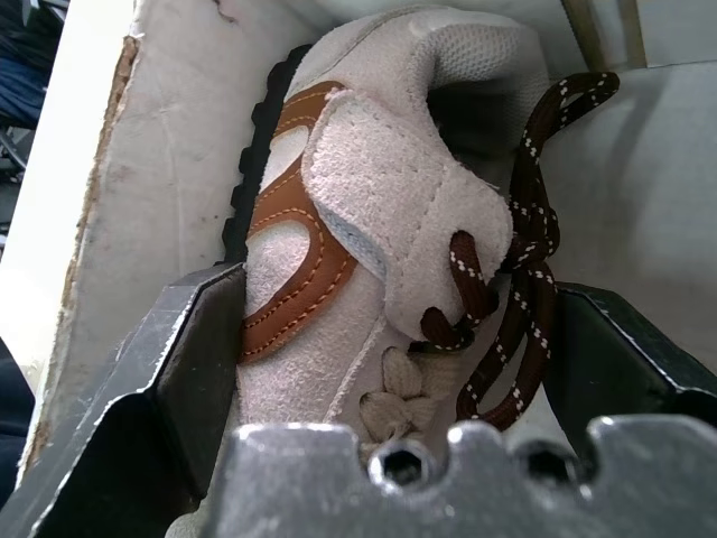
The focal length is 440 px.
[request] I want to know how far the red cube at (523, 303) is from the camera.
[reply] No red cube visible
[request] Checking: how far is the point at (336, 198) from my camera right now?
[reply] 3.1 inches
[request] I need to know if the point at (422, 188) is closer than 1.4 inches to the camera. (yes/no)
[reply] No
